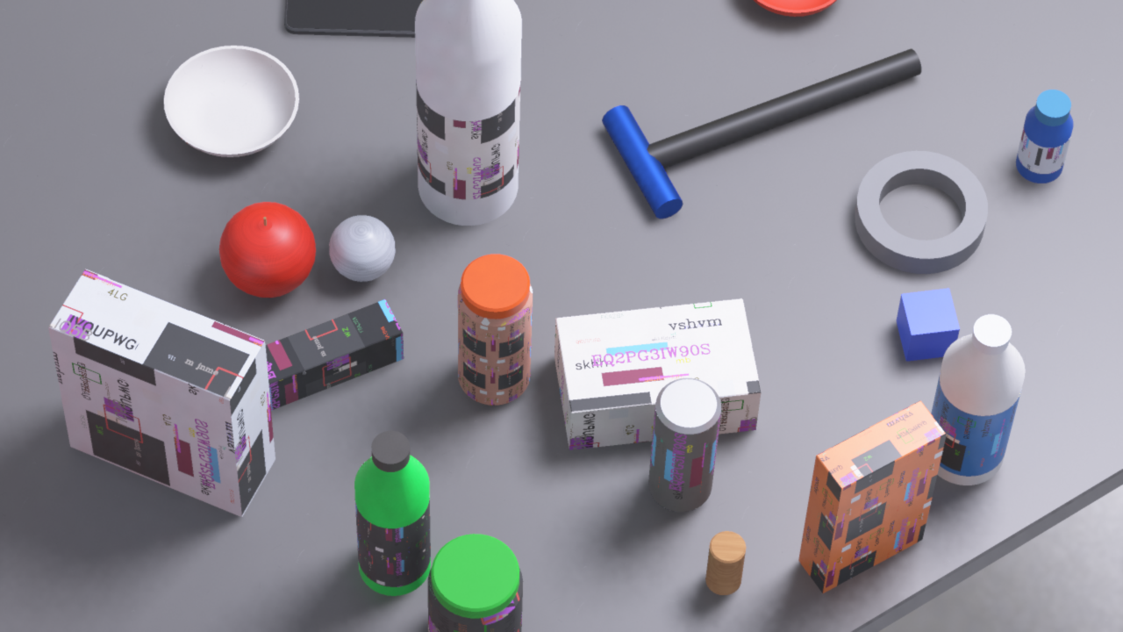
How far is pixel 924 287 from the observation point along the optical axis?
3.03 meters

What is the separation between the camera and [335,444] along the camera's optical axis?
9.613 ft

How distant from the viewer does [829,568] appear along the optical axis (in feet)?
9.28

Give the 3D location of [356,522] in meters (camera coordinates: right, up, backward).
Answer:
(-0.164, -0.165, -2.799)

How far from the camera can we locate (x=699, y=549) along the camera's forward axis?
9.462ft

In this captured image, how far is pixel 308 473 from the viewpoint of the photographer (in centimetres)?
291.4

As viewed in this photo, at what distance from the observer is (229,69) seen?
3.12 metres

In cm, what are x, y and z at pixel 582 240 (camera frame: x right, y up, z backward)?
(1.9, 6.5, -304.7)

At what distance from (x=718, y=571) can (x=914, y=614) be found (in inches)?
38.73

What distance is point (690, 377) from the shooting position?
2902 mm

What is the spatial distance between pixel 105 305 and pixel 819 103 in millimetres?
701

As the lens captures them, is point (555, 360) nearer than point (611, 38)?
Yes

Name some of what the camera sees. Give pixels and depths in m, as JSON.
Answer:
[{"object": "box", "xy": [645, 359], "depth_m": 2.910}, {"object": "bottle", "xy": [977, 401], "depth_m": 2.812}]

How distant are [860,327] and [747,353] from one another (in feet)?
0.45

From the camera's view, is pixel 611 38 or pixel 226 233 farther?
pixel 611 38

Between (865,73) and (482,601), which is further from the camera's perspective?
(865,73)

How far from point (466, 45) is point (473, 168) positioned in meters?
0.16

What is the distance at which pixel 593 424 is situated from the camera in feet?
9.52
